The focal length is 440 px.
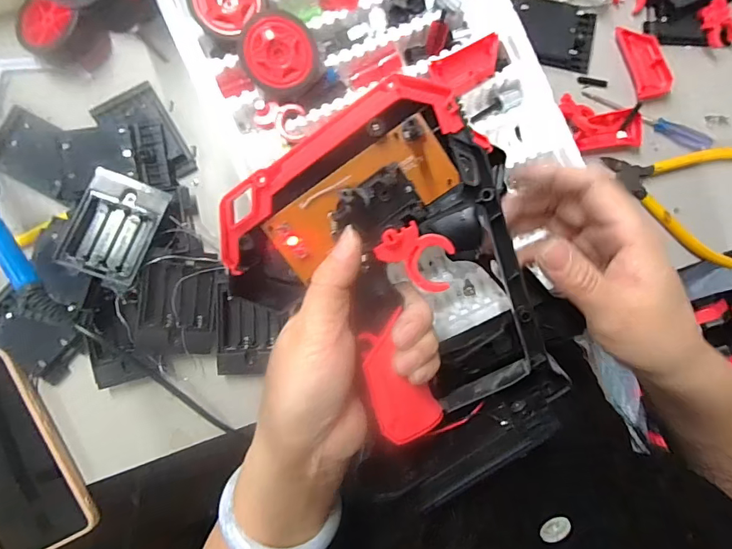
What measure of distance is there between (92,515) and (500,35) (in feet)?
1.682

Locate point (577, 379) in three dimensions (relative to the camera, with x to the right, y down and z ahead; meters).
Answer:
(0.152, 0.075, 0.302)

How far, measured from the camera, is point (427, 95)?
0.212 metres

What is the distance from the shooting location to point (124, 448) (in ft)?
1.301

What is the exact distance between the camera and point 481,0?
35.5 centimetres

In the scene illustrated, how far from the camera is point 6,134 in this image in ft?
1.299

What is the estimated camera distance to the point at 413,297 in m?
0.230

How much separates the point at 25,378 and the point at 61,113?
220 millimetres

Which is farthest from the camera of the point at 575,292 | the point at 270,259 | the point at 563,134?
the point at 563,134

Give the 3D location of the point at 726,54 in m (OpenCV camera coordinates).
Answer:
(0.334, -0.203, 0.375)

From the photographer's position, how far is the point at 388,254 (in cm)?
22.2

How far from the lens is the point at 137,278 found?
1.204 feet

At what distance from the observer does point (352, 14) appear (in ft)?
1.199

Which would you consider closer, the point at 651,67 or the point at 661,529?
the point at 661,529

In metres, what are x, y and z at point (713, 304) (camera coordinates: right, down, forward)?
(0.448, 0.038, 0.522)

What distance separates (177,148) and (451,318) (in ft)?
0.878

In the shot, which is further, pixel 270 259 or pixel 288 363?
pixel 270 259

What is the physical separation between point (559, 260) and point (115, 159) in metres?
0.342

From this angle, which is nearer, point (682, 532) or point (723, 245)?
point (682, 532)

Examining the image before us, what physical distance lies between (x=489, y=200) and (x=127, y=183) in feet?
0.936

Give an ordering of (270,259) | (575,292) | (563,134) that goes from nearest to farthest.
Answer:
(575,292), (270,259), (563,134)

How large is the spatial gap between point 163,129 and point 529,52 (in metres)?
0.305

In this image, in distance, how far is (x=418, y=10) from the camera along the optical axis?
0.364 m
